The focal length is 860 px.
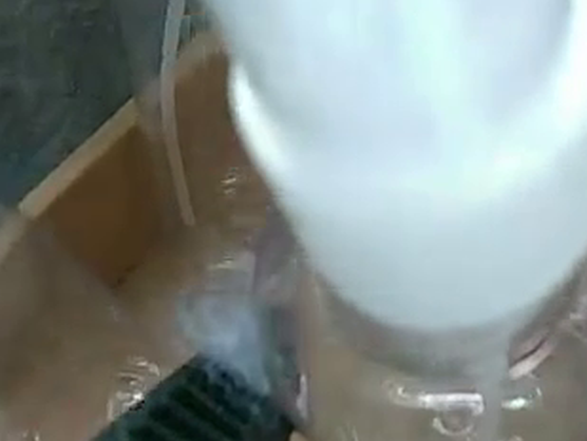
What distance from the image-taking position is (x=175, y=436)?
0.102 metres

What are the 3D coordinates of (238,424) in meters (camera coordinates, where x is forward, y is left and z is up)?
(0.106, 0.007, -0.025)

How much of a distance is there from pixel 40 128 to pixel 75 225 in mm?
62

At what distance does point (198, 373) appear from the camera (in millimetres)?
112

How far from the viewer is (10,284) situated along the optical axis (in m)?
0.123

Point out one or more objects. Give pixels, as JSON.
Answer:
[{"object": "clear bottle", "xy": [453, 379]}]

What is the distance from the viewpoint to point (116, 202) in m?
0.193

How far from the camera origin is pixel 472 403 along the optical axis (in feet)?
0.316

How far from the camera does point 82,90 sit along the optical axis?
24.2cm

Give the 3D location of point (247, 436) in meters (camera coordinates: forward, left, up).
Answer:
(0.104, 0.005, -0.026)

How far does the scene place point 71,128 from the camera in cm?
23.7

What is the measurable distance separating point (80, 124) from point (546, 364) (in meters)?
0.171

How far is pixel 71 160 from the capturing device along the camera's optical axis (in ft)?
0.602
